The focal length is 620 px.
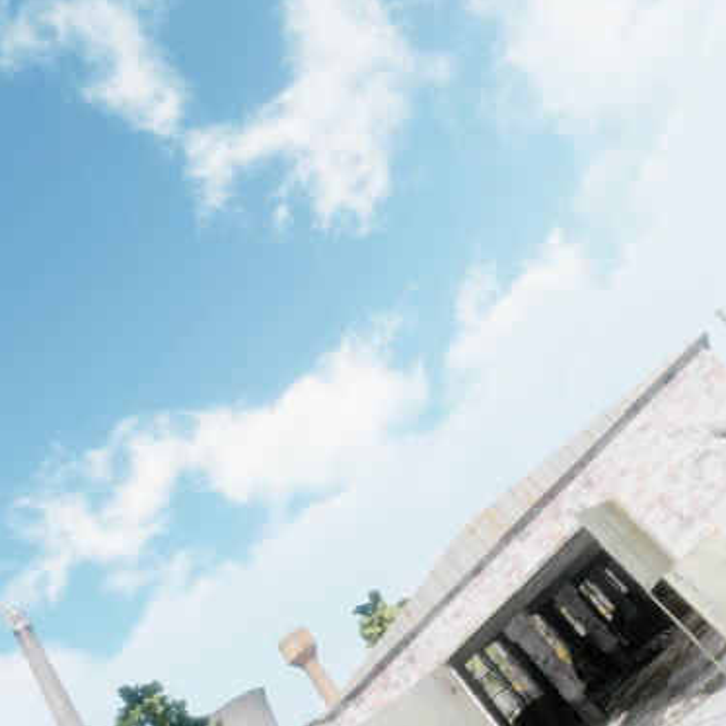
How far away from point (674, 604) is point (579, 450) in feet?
68.9

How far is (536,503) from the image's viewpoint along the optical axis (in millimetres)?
13055

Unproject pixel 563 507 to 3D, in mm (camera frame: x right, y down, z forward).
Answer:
(4447, 3183, 12914)

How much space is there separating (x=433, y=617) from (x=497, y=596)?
1736 mm

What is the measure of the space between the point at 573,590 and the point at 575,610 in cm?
75

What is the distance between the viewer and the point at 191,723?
54.0ft

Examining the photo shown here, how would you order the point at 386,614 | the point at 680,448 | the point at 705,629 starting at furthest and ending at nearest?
the point at 386,614
the point at 705,629
the point at 680,448

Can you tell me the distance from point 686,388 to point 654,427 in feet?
3.30

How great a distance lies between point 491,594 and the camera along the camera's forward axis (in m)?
13.4

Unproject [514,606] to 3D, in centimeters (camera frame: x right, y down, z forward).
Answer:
(483, 769, 1839)

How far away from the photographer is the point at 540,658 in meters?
17.6

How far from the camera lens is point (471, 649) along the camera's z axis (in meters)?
18.9

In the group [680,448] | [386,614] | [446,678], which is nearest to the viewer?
[680,448]

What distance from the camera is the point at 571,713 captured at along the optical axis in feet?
64.3

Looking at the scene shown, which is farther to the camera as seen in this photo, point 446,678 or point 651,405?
point 446,678

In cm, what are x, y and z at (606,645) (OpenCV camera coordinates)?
(944, 1092, 2193)

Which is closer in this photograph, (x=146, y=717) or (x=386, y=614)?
(x=146, y=717)

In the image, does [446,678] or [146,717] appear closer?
[446,678]

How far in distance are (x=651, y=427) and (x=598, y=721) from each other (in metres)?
10.1

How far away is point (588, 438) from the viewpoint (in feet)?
41.5

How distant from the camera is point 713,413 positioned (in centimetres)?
1163

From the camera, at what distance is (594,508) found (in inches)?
441

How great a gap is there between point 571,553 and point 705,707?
7665 mm
